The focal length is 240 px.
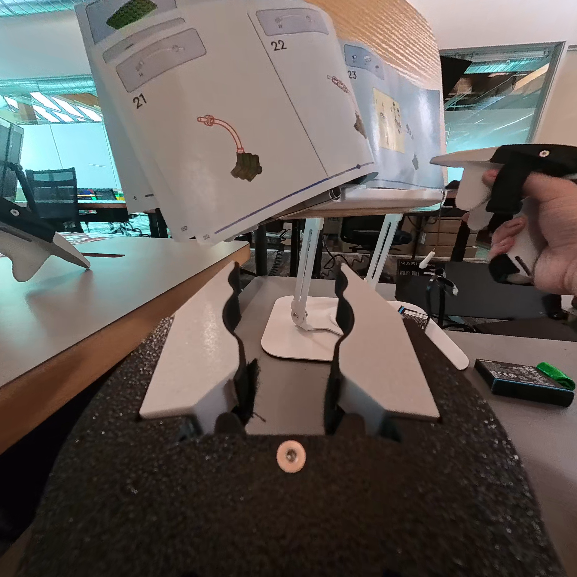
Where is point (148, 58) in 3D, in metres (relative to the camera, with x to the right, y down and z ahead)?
(-0.080, -0.132, 0.139)

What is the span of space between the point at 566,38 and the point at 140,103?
469.0 cm

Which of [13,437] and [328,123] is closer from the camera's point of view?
[13,437]

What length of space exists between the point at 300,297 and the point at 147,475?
24.6cm

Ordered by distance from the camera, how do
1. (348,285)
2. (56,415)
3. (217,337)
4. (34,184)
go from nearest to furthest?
(217,337) → (348,285) → (56,415) → (34,184)

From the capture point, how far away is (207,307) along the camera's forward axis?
0.097m

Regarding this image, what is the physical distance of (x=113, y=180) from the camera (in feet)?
12.981

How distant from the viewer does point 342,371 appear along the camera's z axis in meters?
0.072

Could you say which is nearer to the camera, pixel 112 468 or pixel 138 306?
pixel 112 468

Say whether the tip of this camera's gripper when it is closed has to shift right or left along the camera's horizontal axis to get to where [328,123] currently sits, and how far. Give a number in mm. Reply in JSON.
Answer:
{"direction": "right", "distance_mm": 30}

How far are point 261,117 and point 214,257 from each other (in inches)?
9.00

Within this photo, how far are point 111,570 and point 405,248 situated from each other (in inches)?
165.41

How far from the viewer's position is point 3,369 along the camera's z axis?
0.127 meters

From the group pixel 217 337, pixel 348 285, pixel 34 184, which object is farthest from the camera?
pixel 34 184

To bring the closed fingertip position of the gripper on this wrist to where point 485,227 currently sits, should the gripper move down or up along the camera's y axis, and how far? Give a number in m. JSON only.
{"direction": "up", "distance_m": 0.056}

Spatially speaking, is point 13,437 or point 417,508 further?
point 13,437

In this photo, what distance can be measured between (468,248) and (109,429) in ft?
14.390

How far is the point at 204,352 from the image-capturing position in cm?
7.8

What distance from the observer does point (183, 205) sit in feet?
0.491

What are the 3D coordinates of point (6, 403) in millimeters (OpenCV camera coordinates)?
(-136, 55, 117)

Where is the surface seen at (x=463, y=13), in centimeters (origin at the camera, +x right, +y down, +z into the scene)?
(190.3, -299.7, 263.7)

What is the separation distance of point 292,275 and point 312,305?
5.258 feet

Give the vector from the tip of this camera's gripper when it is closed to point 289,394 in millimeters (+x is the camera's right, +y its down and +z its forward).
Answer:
(0, 109, 62)

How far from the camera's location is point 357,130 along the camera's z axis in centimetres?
19.4

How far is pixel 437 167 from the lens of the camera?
12.65 inches

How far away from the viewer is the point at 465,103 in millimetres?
3063

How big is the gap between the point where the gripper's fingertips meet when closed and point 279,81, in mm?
131
